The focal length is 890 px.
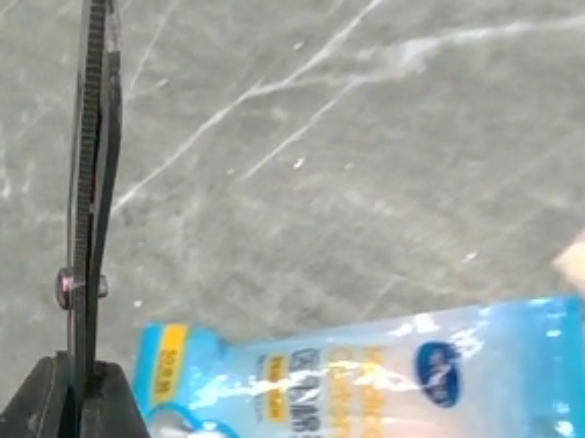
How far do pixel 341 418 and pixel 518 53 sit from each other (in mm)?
146

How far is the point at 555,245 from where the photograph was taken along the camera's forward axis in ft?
1.069

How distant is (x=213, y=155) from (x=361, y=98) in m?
0.065

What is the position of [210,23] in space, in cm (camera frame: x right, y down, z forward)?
(-3.7, -8.5, 39.2)

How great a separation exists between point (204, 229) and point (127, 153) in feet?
0.177

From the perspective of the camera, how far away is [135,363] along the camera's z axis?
368 mm

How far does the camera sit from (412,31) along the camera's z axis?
360 mm

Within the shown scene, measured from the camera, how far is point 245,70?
38.1 cm

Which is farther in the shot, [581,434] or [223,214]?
[223,214]

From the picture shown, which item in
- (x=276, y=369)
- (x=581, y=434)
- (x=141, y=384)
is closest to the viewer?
(x=581, y=434)

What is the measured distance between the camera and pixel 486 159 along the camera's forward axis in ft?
1.116

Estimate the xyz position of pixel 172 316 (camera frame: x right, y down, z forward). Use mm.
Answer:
(-51, 41, 367)

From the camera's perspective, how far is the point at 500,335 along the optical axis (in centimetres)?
31.6

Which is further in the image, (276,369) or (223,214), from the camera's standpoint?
(223,214)

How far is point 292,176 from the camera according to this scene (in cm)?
36.3

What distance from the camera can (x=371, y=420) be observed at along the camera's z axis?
31.7 cm

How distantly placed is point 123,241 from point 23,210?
0.058 m

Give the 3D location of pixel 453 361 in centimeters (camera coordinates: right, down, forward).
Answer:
(5.3, 4.9, 31.6)

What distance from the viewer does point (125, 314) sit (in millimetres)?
375

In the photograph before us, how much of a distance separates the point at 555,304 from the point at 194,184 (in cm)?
14.8

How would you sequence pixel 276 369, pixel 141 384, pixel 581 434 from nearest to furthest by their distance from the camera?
1. pixel 581 434
2. pixel 276 369
3. pixel 141 384

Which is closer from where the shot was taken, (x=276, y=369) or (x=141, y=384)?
(x=276, y=369)

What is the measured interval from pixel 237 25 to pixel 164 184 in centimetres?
7.5
